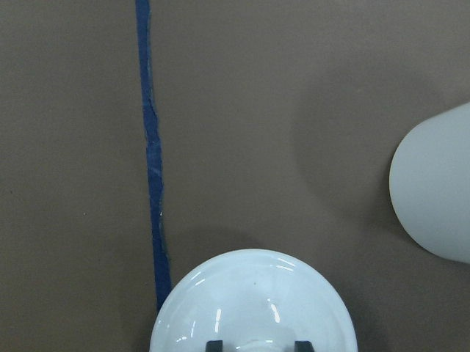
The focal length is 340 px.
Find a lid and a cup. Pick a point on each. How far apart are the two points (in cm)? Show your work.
Lid: pixel (253, 301), depth ~ 18.5 cm
Cup: pixel (437, 190), depth ~ 17.9 cm
Offset across the image ~ 11.3 cm
Depth offset = 18.5 - 17.9 = 0.6 cm
Distance = sqrt(offset across the image**2 + depth offset**2) = sqrt(11.3**2 + 0.6**2) = 11.3 cm
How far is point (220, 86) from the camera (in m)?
0.225
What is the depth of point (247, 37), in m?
0.230
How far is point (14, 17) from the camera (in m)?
0.219
